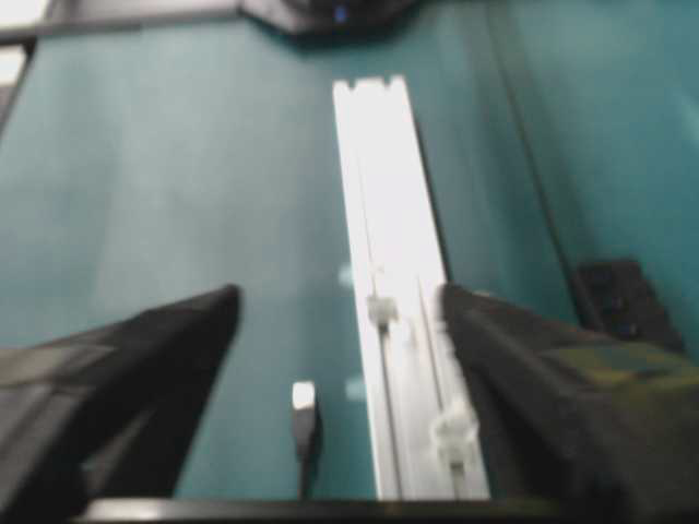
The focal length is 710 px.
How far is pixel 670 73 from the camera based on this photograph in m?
0.605

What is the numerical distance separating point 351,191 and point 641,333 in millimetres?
224

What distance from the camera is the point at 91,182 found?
57.5 cm

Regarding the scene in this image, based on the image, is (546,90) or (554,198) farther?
(546,90)

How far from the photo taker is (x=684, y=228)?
507 millimetres

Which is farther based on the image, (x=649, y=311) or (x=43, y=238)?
(x=43, y=238)

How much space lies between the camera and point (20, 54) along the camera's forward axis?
693mm

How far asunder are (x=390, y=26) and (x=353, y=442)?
0.419 metres

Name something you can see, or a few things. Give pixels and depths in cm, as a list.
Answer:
- rail (381, 187): 52.9 cm
- plug (306, 406): 43.8 cm

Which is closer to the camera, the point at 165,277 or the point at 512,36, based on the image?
the point at 165,277

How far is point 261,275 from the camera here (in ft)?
1.661

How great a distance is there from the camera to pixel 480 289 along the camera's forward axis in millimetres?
485

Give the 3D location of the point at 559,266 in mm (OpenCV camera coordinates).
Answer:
(149, -4, 492)

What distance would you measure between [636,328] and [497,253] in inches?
4.22

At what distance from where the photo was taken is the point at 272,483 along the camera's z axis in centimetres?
41.2

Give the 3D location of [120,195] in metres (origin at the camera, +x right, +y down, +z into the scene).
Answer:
(-0.178, -0.061, 0.563)

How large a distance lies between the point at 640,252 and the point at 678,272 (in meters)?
0.028

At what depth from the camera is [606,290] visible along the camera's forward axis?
45.9 centimetres
